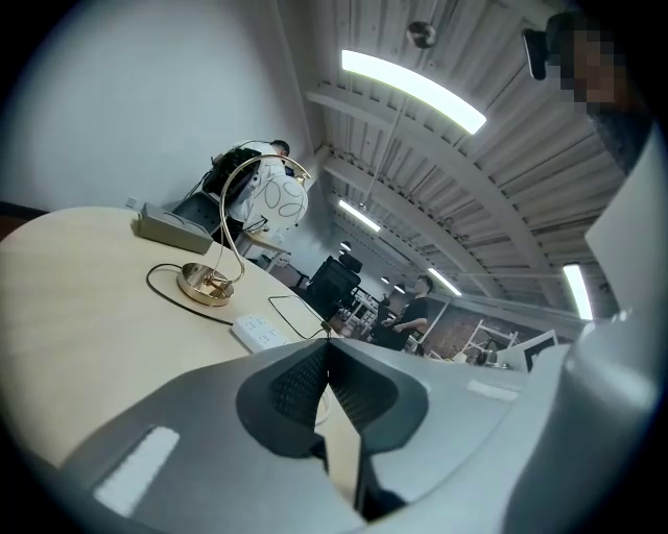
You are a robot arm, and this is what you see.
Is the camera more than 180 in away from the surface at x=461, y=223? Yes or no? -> No.
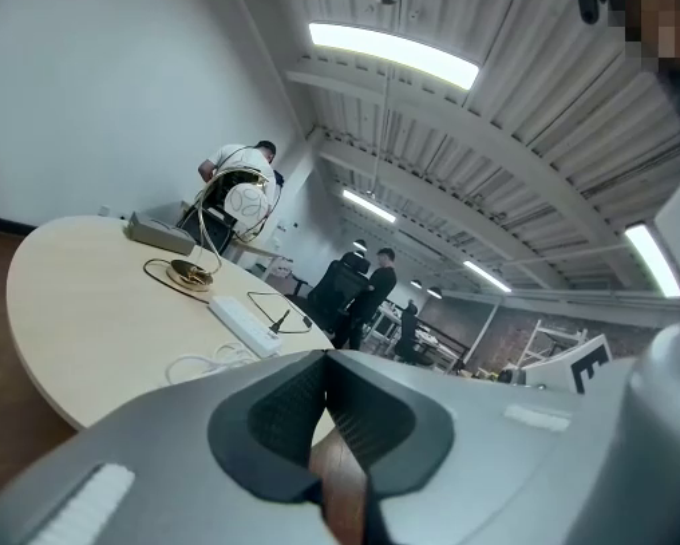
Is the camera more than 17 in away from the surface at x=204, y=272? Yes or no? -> Yes.
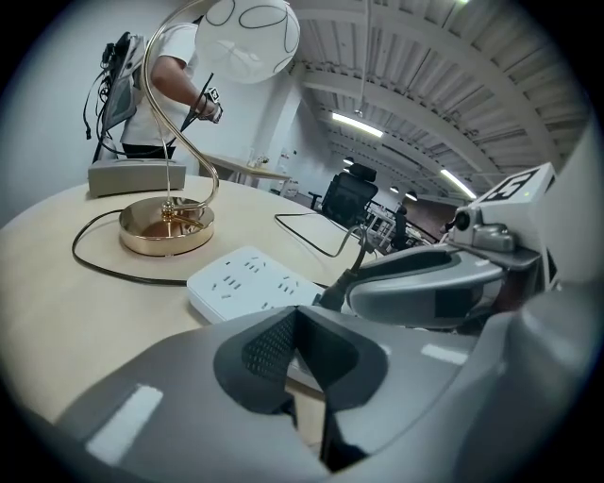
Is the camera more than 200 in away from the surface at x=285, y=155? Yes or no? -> No.
